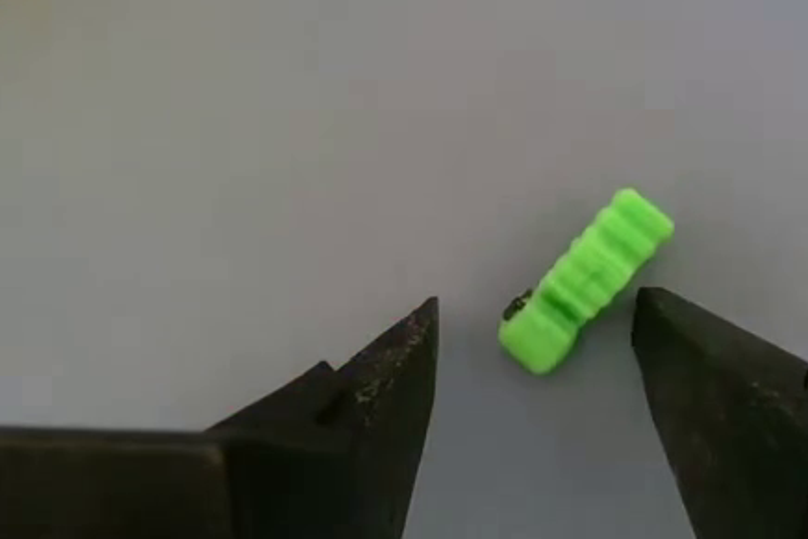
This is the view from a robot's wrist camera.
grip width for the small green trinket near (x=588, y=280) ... 1.2 centimetres
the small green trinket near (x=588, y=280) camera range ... 10.3 centimetres
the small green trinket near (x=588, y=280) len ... 3.5 centimetres
